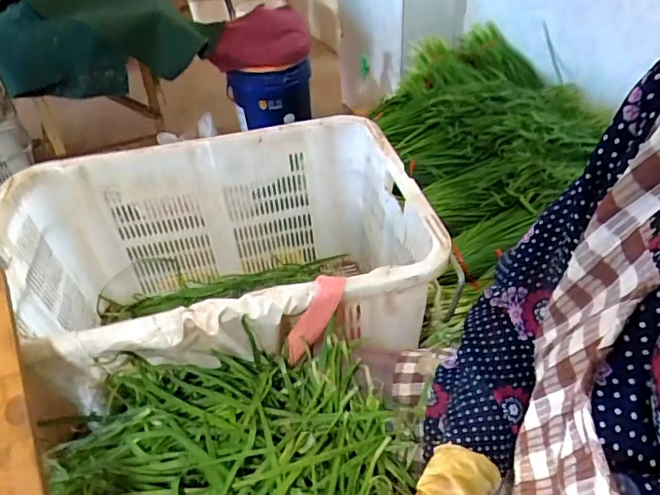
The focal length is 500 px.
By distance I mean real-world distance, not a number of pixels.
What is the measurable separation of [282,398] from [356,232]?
0.61m

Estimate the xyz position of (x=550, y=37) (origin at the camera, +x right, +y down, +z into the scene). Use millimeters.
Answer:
(640, -610, 1456)

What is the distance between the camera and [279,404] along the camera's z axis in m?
0.63

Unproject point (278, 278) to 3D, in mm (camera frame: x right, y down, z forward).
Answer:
(-119, 70, 1160)

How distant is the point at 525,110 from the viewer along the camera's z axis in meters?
1.20

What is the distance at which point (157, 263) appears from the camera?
110.0 cm

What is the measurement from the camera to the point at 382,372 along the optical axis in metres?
0.60

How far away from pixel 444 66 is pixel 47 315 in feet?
4.64

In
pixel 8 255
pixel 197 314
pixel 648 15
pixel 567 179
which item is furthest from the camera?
pixel 648 15

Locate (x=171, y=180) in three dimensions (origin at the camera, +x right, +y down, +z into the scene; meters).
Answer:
(-0.309, -0.131, 0.988)

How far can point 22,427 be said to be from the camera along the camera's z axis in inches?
17.58

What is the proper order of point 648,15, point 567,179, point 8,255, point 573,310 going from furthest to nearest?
1. point 648,15
2. point 567,179
3. point 8,255
4. point 573,310

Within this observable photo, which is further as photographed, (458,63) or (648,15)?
(458,63)

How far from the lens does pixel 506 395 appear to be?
0.39 m

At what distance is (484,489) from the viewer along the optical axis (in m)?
0.36

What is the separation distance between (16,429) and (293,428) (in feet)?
0.87

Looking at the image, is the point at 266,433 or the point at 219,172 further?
the point at 219,172

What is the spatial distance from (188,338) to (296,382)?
144 mm

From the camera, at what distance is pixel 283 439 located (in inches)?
21.23

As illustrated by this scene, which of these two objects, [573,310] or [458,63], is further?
[458,63]

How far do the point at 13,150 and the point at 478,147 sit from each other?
4.365ft

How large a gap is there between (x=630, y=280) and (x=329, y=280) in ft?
1.44

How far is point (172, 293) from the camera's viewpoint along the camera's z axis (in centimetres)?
113.9
